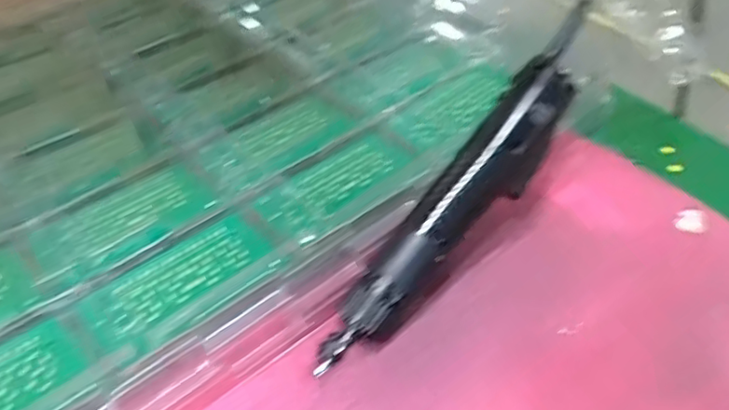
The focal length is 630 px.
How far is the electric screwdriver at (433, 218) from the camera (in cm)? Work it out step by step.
Edges: (559, 71), (320, 375)
Physical size parallel to the image plane ≈ 22.5 cm
Size in pixels = √((559 - 320)² + (375 - 71)²) = 387 px
Distance from the camera = focal length × physical size / size in pixels = 630 × 22.5 / 387 = 36.6 cm
